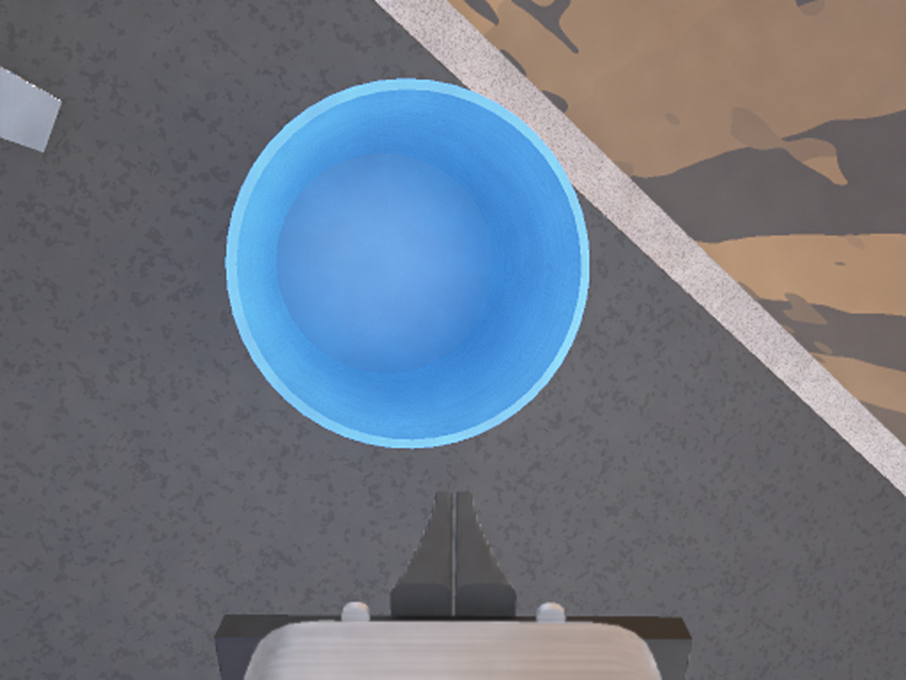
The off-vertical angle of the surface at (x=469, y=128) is 0 degrees.
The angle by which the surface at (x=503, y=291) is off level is 88 degrees.
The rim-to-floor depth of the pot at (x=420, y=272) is 0.119 m.
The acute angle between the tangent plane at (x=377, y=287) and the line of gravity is 90 degrees.
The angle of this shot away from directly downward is 15 degrees.
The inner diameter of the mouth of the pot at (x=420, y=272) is 0.131 m.
